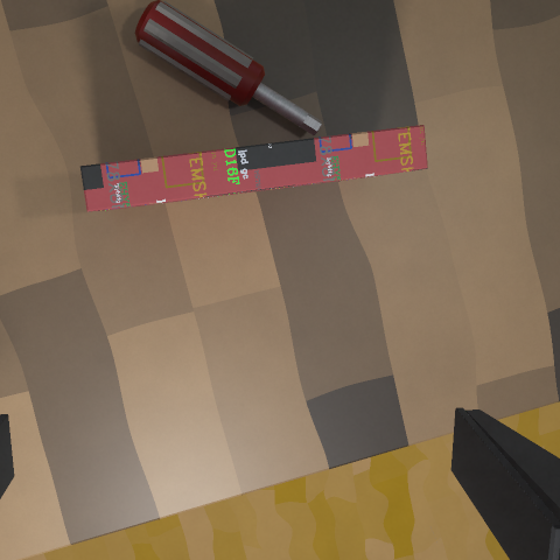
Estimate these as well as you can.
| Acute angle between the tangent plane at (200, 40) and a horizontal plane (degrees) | 7 |
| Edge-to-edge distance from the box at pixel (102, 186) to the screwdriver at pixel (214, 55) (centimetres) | 0.7 |
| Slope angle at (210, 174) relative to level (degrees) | 0 |
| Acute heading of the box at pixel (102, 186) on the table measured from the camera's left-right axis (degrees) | 7 |
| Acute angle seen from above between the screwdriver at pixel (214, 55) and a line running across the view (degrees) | 31 |
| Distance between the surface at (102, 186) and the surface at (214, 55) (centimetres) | 11.2 |
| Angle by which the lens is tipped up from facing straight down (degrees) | 12 |
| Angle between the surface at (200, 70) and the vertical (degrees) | 37 |
